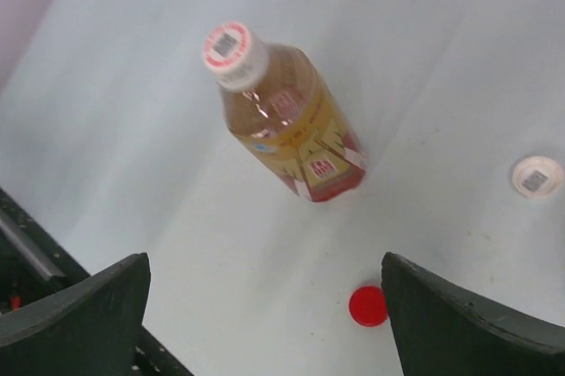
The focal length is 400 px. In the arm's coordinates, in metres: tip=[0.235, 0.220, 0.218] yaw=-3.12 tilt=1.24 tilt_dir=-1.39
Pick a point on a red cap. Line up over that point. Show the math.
Red cap: at (368, 310)
Where the gripper would land: (373, 305)
Error right in the picture ≈ -0.004 m
Error up in the picture ≈ -0.003 m
Picture right, in the arm's axes = (cos(yaw), sin(yaw)) = (cos(-3.12), sin(-3.12)) = (-1.000, -0.022)
Picture up, in the arm's axes = (-sin(yaw), cos(yaw)) = (0.022, -1.000)
Move = error right * picture right + error up * picture up = -0.004 * (-1.000, -0.022) + (-0.003) * (0.022, -1.000) = (0.004, 0.003) m
Goal = tip + move = (0.235, 0.220) + (0.004, 0.003) = (0.239, 0.223) m
Length of the move = sqrt(0.004^2 + 0.003^2) = 0.005 m
Lined up to begin with (within 0.02 m)? 0.005 < 0.02, so yes
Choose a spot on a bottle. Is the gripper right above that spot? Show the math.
Bottle: at (281, 112)
Where the gripper would land: (373, 305)
Error right in the picture ≈ -0.012 m
Error up in the picture ≈ 0.095 m
Picture right, in the arm's axes = (cos(yaw), sin(yaw)) = (cos(-3.12), sin(-3.12)) = (-1.000, -0.022)
Picture up, in the arm's axes = (-sin(yaw), cos(yaw)) = (0.022, -1.000)
Move = error right * picture right + error up * picture up = -0.012 * (-1.000, -0.022) + 0.095 * (0.022, -1.000) = (0.014, -0.095) m
Goal = tip + move = (0.235, 0.220) + (0.014, -0.095) = (0.249, 0.125) m
Length of the move = sqrt(0.014^2 + (-0.095)^2) = 0.096 m
Lined up (within 0.02 m)? 0.096 >= 0.02, so no
